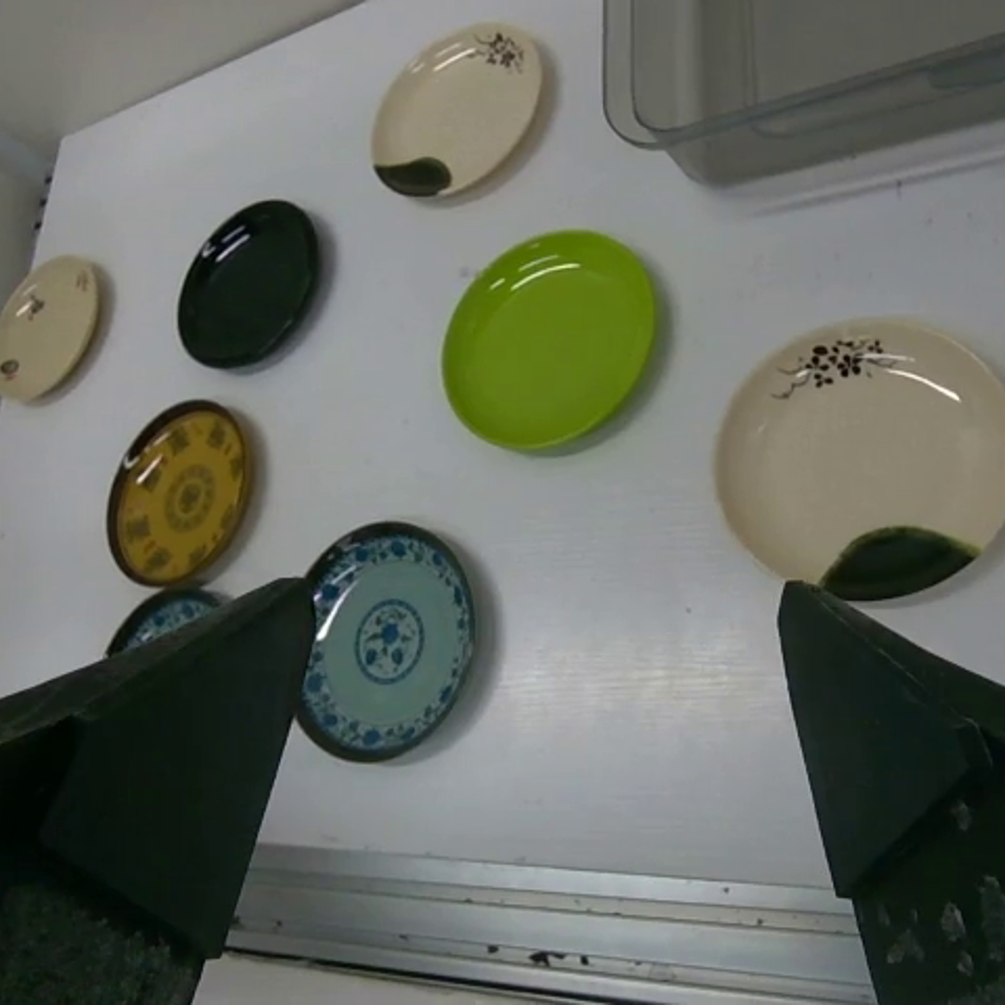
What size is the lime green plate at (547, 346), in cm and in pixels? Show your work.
True span: about 15.2 cm
Endpoints: (466, 424), (635, 255)
Span in the image = sqrt((635 - 466)^2 + (424 - 255)^2) = 239 px
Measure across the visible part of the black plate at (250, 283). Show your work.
True span: about 14.6 cm
Endpoints: (204, 362), (297, 208)
Span in the image = sqrt((297 - 204)^2 + (362 - 208)^2) = 180 px
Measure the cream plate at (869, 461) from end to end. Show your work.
True span: about 15.1 cm
Endpoints: (765, 563), (972, 356)
Span in the image = sqrt((972 - 765)^2 + (563 - 356)^2) = 293 px
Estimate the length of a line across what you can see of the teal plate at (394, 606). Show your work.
True span: about 14.6 cm
Endpoints: (379, 758), (398, 524)
Span in the image = sqrt((398 - 379)^2 + (758 - 524)^2) = 235 px
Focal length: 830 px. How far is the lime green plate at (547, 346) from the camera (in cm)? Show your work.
Distance = focal length * true span / span in the image = 830 * 15.2 / 239 = 52.8 cm
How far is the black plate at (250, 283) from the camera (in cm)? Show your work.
Distance = focal length * true span / span in the image = 830 * 14.6 / 180 = 67.3 cm
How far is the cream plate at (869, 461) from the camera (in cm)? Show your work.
Distance = focal length * true span / span in the image = 830 * 15.1 / 293 = 42.8 cm
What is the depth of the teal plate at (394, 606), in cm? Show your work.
Distance = focal length * true span / span in the image = 830 * 14.6 / 235 = 51.6 cm
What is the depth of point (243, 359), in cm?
64.4
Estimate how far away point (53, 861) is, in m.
0.077
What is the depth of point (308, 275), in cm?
63.4
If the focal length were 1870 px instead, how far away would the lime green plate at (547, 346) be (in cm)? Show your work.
Distance = focal length * true span / span in the image = 1870 * 15.2 / 239 = 118.9 cm
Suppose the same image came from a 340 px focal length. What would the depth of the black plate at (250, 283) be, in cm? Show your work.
Distance = focal length * true span / span in the image = 340 * 14.6 / 180 = 27.6 cm
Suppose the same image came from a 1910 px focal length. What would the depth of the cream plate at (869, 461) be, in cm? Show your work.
Distance = focal length * true span / span in the image = 1910 * 15.1 / 293 = 98.4 cm
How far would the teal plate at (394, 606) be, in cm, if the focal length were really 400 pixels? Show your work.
Distance = focal length * true span / span in the image = 400 * 14.6 / 235 = 24.9 cm
